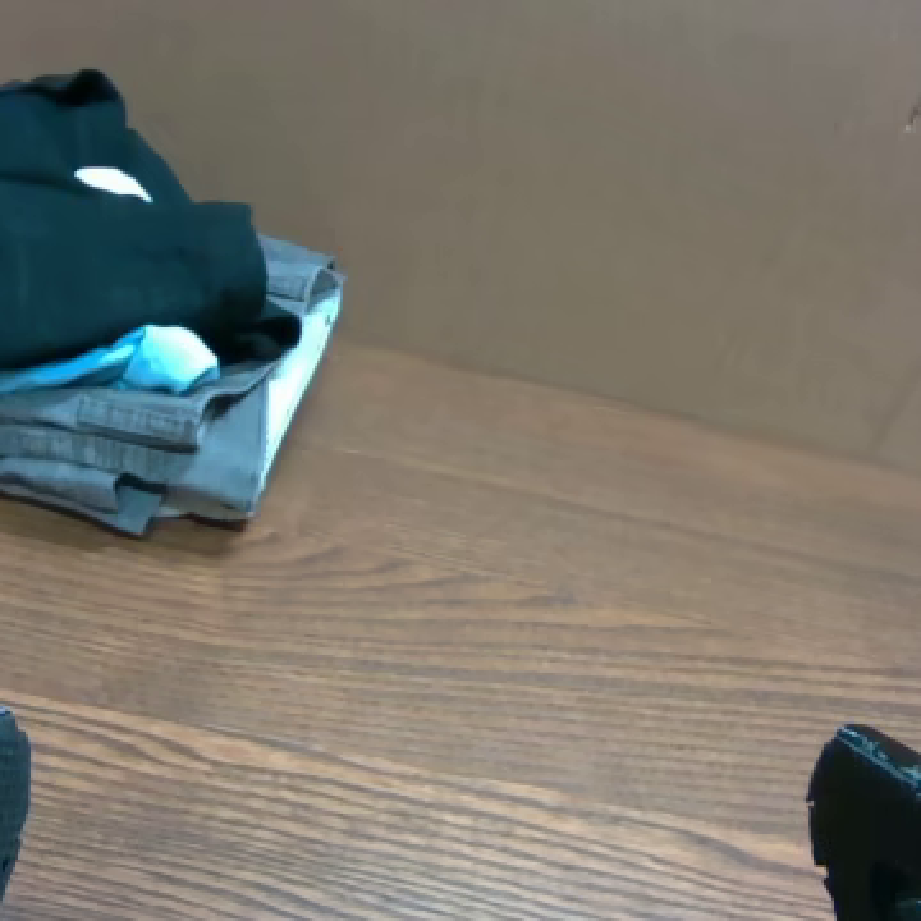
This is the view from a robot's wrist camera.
### The fabric near (47, 264) closer than 23 cm to the fingertips?
no

